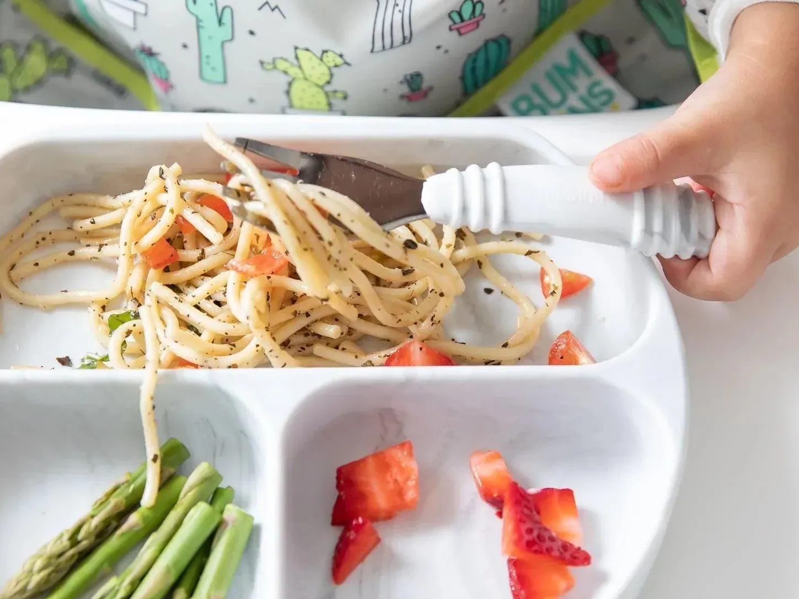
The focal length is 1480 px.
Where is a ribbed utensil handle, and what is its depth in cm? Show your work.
Location: (572, 207)
Edges: (422, 190), (716, 225)
Size in the image = sqrt((716 - 422)^2 + (225 - 190)^2) = 296 px
True size ≈ 7.5 cm
Depth = focal length * true size / size in the image = 1480 * 7.5 / 296 = 37.5 cm
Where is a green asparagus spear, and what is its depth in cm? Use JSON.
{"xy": [117, 586], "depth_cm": 36.6}
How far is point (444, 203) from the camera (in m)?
0.372
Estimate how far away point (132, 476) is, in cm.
38.4
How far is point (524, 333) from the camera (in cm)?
40.5
